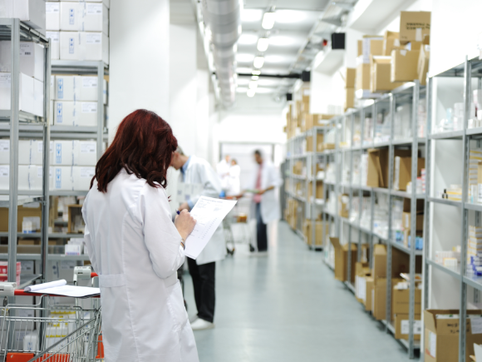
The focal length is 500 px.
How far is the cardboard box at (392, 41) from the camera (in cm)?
478.9
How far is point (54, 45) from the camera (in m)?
3.867
